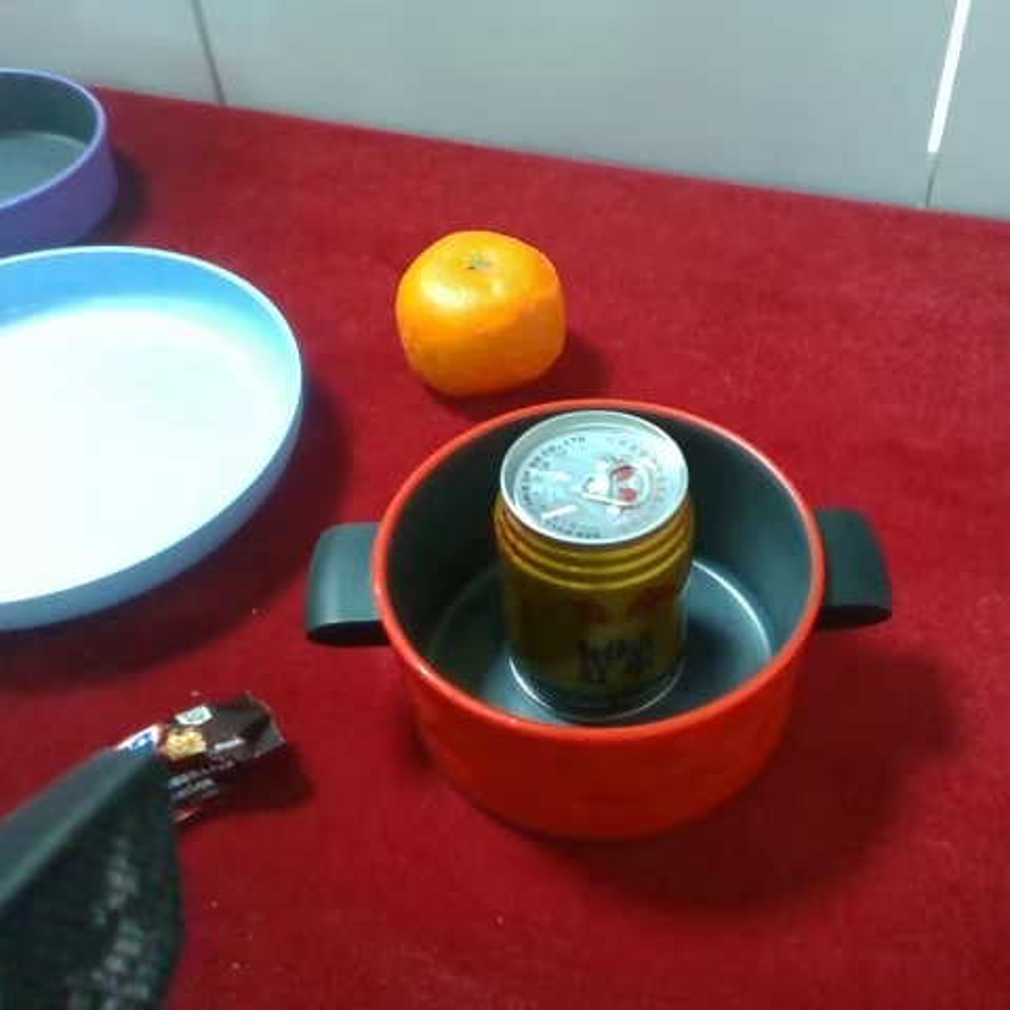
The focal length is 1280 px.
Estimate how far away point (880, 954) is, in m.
0.394
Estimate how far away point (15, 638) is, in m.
0.473
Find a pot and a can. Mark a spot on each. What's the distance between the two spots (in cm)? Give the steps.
Pot: at (604, 758), depth ≈ 37.2 cm
Can: at (592, 567), depth ≈ 38.9 cm
Gap across the image ≈ 5.5 cm
Depth gap = 38.9 - 37.2 = 1.7 cm
Total distance = sqrt(gap across the image^2 + depth gap^2) = sqrt(5.5^2 + 1.7^2) = 5.8 cm
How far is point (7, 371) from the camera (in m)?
0.565
